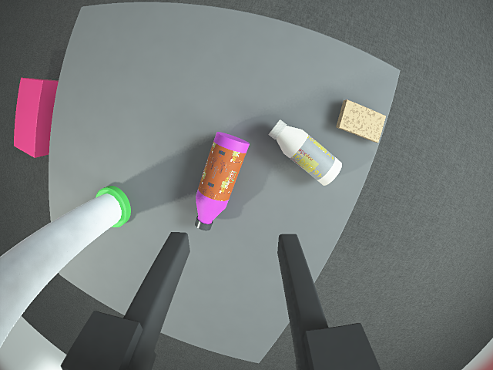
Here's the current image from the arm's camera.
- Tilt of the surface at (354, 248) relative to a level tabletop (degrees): 0°
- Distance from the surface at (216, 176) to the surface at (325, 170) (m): 0.16 m
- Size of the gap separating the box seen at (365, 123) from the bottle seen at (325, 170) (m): 0.04 m
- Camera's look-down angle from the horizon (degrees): 74°
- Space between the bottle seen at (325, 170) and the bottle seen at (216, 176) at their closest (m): 0.03 m
